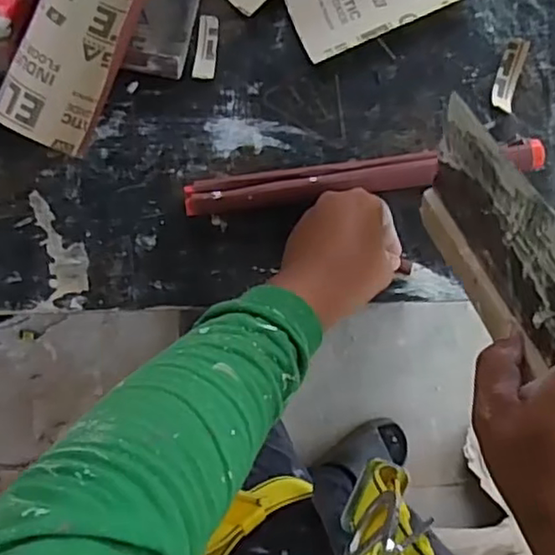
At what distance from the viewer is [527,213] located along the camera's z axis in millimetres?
372

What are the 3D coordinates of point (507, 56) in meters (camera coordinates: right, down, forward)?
(0.213, -0.205, 0.589)

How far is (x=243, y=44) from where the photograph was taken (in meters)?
0.599

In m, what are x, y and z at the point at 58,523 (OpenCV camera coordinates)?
(-0.087, 0.097, 0.250)

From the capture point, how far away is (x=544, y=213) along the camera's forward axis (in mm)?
358

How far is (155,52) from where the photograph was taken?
593 mm

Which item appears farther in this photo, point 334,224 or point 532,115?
point 532,115

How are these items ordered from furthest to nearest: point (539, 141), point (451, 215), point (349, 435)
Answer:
point (349, 435), point (539, 141), point (451, 215)

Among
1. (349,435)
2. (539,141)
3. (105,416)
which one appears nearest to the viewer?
(105,416)

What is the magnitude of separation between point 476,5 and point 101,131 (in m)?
0.374

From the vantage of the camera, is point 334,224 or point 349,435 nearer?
point 334,224

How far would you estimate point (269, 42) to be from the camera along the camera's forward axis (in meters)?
0.600

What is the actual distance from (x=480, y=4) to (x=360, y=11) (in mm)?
113

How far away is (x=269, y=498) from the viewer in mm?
555

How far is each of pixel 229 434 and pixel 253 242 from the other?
10.45 inches

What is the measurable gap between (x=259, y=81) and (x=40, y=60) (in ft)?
0.650

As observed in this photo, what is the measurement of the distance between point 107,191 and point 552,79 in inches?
16.83

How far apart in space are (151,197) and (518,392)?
0.369 meters

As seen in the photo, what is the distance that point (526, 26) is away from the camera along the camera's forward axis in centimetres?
59.4

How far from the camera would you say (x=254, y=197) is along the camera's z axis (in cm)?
56.5

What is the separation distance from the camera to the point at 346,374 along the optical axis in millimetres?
1361

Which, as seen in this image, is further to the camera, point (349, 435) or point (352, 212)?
point (349, 435)

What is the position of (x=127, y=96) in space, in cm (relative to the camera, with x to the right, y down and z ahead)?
(-14.2, -17.1, 59.7)
